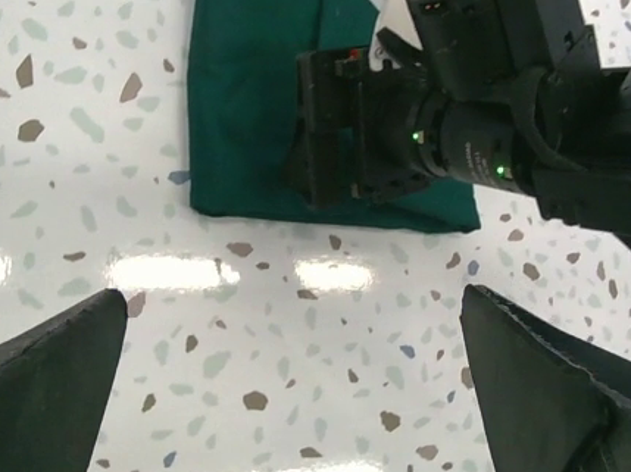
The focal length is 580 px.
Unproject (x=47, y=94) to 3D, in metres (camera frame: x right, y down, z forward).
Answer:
(-0.196, -0.103, 0.415)

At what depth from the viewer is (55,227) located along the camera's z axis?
15.82 inches

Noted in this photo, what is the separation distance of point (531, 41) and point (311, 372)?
1.001ft

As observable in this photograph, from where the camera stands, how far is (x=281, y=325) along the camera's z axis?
0.454 metres

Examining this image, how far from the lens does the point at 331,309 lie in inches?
18.66

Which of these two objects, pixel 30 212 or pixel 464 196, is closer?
pixel 30 212

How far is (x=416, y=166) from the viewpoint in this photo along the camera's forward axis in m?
0.337

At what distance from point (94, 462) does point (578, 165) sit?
0.346m

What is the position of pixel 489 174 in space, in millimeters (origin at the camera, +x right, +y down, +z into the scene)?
(89, -32, 291)

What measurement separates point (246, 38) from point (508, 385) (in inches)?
16.05

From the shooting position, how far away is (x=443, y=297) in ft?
1.701

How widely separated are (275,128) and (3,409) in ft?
1.280

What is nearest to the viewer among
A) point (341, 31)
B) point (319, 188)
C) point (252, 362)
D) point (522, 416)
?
point (522, 416)

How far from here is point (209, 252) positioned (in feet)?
1.452

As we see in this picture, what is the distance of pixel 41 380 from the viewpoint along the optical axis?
10.3cm

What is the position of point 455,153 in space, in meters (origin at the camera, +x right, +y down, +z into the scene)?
(0.075, -0.044, 0.303)

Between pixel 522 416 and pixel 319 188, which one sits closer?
pixel 522 416

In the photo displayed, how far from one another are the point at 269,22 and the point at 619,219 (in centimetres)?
33.8

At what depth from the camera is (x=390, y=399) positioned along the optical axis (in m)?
0.478

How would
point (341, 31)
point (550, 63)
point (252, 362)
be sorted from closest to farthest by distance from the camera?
point (550, 63)
point (252, 362)
point (341, 31)

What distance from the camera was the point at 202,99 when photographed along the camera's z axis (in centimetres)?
44.5

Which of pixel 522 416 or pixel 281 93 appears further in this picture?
pixel 281 93

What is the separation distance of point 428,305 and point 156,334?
0.767 feet
